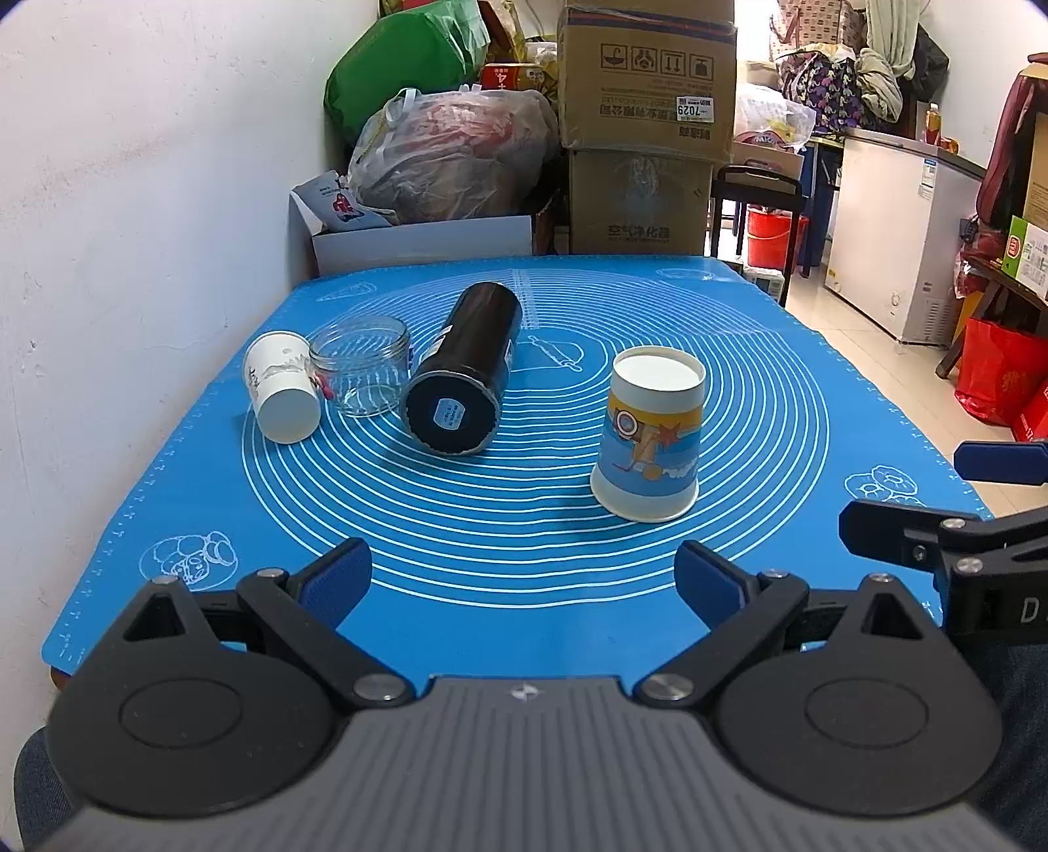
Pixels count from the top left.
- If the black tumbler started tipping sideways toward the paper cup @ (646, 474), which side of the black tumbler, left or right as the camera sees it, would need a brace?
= right
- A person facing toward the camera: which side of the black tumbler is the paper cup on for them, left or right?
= left
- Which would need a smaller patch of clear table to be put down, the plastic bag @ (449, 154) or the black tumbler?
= the black tumbler
